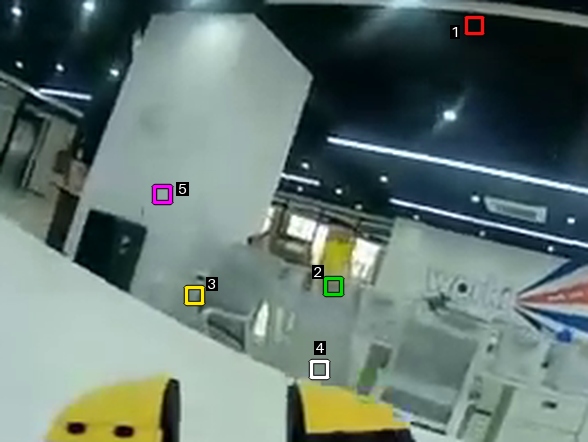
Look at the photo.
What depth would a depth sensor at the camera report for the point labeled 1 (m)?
3.03 m
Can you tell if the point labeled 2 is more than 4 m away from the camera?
nope
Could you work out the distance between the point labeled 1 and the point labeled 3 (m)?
2.69 m
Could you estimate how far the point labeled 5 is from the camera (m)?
3.15 m
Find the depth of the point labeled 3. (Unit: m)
2.95 m
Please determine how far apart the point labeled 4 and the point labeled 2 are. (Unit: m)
0.43 m
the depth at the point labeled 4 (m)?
2.26 m
